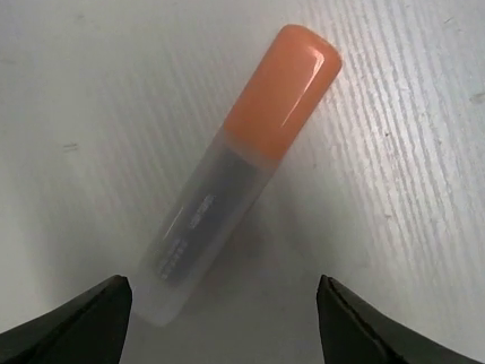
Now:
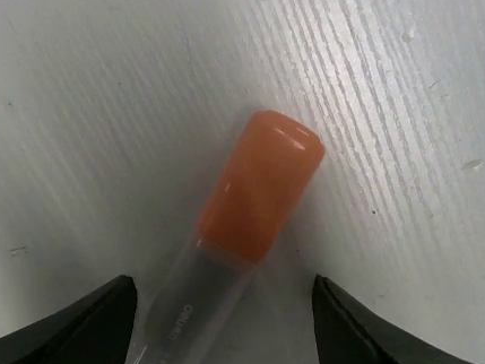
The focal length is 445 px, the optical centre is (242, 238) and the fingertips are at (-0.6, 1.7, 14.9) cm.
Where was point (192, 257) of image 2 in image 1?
[216, 151]
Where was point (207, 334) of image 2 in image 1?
[223, 229]
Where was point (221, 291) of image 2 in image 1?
[240, 186]
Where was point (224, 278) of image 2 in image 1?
[244, 175]
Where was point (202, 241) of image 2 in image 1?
[227, 134]
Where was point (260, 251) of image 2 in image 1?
[279, 150]
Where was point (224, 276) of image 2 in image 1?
[244, 173]
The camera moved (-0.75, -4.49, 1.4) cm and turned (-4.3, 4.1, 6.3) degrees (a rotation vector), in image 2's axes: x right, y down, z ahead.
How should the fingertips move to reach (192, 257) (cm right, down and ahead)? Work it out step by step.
Same point in image 1: (216, 151)
Lens distortion: small
With the camera's turn undone = (216, 151) rotated by (4.3, -4.1, -6.3) degrees = (172, 120)
Shift in y = 120 - 257 = -137 px
Pixels from centre = 120 - 238 = -118 px
Depth = (focal length * move down - pixels from centre * move ahead) / shift = (445 * (-4.49) - (-118) * 1.4) / (-137) = (-1998.05 - (-165.2)) / (-137) = -1832.85 / (-137) = 13.4 cm
Right of the camera = (x - centre x) * depth / focal length = (192 - 242) * 13.4 / 445 = -1.5 cm
Down from the camera = (y - centre y) * depth / focal length = (257 - 238) * 13.4 / 445 = 0.6 cm
Offset = (right, down, depth) - fingertips = (-1.5, 0.6, 13.4) - (-0.6, 1.7, 14.9) = (-0.9, -1.1, -1.5) cm
Would the fingertips close on that exact spot? no
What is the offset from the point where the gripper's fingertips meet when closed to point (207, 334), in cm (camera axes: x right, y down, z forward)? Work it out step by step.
Same point in image 1: (223, 229)
Lens distortion: small
With the camera's turn undone = (223, 229) rotated by (4.3, -4.1, -6.3) degrees = (188, 199)
Shift in y = 199 - 334 = -135 px
Pixels from centre = 199 - 238 = -39 px
Depth = (focal length * move down - pixels from centre * move ahead) / shift = (445 * (-4.49) - (-39) * 1.4) / (-135) = (-1998.05 - (-54.6)) / (-135) = -1943.45 / (-135) = 14.4 cm
Right of the camera = (x - centre x) * depth / focal length = (207 - 242) * 14.4 / 445 = -1.1 cm
Down from the camera = (y - centre y) * depth / focal length = (334 - 238) * 14.4 / 445 = 3.1 cm
Offset = (right, down, depth) - fingertips = (-1.1, 3.1, 14.4) - (-0.6, 1.7, 14.9) = (-0.5, 1.4, -0.5) cm
Would the fingertips close on that exact spot? yes
